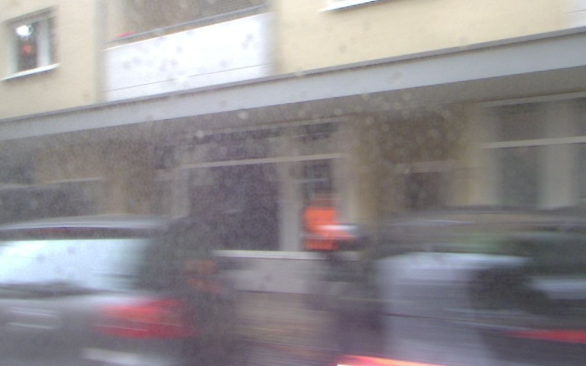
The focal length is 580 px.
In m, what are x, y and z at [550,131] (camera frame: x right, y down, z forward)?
(3.56, -0.67, 8.49)

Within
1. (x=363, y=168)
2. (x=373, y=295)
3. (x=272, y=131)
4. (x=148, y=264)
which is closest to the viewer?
(x=373, y=295)

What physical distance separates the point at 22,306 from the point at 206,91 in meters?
6.68

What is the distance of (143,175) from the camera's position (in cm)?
1268

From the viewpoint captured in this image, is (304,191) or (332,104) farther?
(304,191)

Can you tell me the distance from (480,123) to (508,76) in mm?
1545

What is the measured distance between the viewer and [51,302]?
3.10m

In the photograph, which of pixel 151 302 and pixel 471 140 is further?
pixel 471 140

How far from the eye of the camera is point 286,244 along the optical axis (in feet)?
33.3

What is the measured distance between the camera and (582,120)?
27.4 feet

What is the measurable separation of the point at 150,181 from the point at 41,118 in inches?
105

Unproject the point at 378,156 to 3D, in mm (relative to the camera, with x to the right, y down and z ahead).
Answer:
(1440, -415, 10130)

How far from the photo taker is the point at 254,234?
10662 mm

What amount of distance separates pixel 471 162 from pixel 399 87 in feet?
6.04

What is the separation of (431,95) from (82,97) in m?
7.78

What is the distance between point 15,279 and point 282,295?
6690mm

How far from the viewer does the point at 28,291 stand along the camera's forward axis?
3.24 meters

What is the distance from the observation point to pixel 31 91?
44.2ft

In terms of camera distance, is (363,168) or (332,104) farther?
(363,168)

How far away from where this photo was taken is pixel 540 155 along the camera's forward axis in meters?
8.54

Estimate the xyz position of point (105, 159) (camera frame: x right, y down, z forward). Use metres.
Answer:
(-3.99, -0.48, 12.20)

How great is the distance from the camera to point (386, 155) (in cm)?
1051

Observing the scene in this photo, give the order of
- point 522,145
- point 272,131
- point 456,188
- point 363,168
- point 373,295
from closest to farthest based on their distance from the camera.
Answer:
point 373,295 → point 522,145 → point 363,168 → point 456,188 → point 272,131
